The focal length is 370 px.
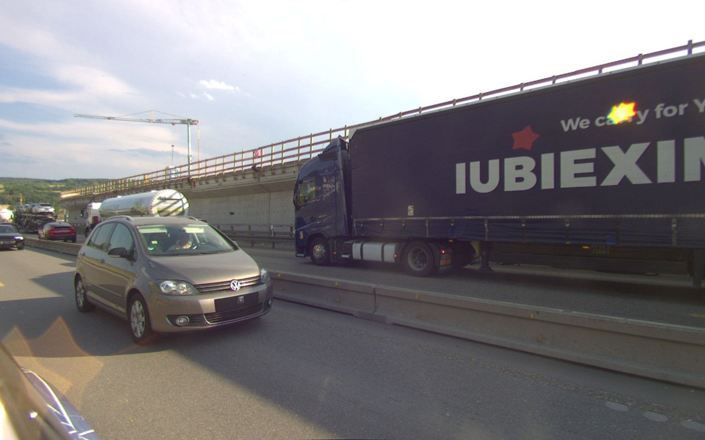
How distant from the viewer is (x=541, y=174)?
7.36 metres

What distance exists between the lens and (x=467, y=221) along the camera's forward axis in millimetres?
8371

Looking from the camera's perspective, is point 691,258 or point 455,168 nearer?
point 691,258

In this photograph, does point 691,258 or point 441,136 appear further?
point 441,136

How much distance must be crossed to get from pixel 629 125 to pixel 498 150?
2267 millimetres

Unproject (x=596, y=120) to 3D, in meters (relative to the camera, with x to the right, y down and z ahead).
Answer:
(4.63, -1.76, 6.79)

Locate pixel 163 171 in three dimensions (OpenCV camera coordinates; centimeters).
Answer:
(-1773, -442, 3545)

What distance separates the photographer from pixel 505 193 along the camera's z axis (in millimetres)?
7846

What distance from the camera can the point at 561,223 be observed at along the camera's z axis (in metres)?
7.13

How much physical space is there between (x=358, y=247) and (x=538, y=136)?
213 inches

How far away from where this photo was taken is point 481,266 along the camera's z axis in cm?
1011

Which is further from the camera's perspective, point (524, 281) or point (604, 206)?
point (524, 281)

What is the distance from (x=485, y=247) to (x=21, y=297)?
9.84m

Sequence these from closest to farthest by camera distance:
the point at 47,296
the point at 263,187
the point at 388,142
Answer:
the point at 47,296, the point at 388,142, the point at 263,187

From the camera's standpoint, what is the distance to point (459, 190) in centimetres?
847

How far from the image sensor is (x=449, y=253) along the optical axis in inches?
343

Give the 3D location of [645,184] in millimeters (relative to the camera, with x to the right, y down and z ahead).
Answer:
(5117, -571, 6284)

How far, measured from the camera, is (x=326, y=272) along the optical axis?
10472 millimetres

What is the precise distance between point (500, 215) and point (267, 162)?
18.9 m

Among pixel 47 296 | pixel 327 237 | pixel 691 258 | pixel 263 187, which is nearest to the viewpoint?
pixel 691 258

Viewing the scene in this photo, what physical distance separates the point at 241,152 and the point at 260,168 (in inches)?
104

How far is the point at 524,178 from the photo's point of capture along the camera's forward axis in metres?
7.59

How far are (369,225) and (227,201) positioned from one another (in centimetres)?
2208
